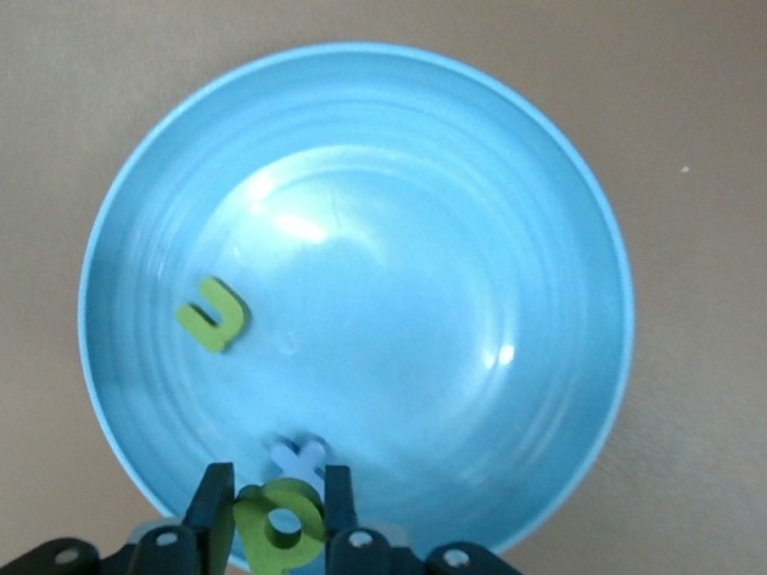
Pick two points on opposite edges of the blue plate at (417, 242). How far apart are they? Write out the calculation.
Physical span ~ 19.5 cm
Edge pixels: (88, 250), (632, 333)
Span in the image = sqrt((632 - 88)**2 + (333 - 250)**2) = 550 px
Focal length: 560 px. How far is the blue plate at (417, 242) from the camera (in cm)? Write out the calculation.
Distance from the camera = focal length * physical span / span in the image = 560 * 19.5 / 550 = 19.9 cm
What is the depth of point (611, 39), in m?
0.207
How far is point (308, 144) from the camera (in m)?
0.208
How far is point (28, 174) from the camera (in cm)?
22.5
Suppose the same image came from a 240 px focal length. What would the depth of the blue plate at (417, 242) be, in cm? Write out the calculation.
Distance from the camera = focal length * physical span / span in the image = 240 * 19.5 / 550 = 8.5 cm
